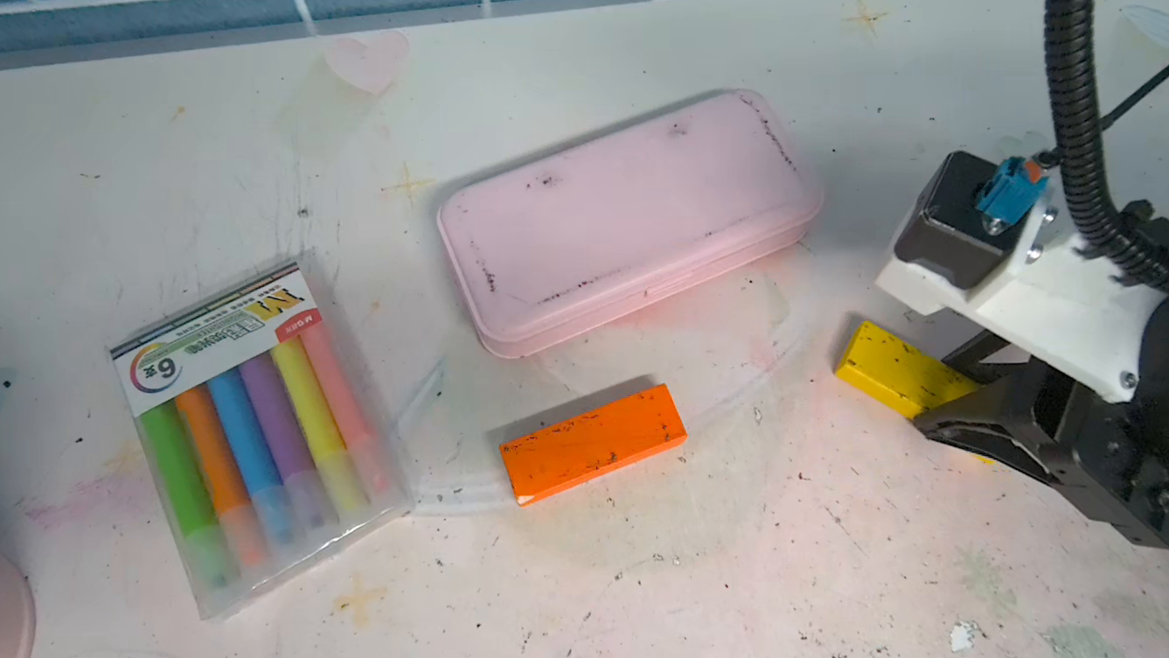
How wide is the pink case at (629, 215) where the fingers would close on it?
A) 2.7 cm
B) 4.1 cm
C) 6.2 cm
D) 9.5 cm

D) 9.5 cm

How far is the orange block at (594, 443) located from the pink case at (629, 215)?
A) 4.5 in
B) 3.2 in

A) 4.5 in

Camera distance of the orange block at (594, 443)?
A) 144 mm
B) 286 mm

B) 286 mm

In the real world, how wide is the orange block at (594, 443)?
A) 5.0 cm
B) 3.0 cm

B) 3.0 cm

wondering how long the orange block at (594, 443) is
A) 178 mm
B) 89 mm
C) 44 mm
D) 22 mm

B) 89 mm

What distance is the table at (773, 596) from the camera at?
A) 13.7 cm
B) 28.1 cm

B) 28.1 cm

